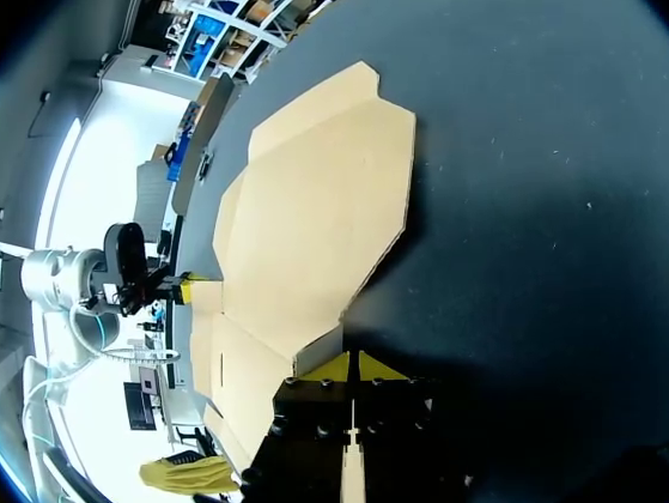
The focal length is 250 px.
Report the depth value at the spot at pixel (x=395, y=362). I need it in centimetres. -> 9.9
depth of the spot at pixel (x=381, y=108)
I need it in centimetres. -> 13.3
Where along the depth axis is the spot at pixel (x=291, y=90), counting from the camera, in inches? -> 10.1
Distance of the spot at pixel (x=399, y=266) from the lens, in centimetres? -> 10.7
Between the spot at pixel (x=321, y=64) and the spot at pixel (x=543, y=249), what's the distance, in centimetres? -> 26.7
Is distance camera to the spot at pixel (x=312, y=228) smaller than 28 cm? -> Yes.
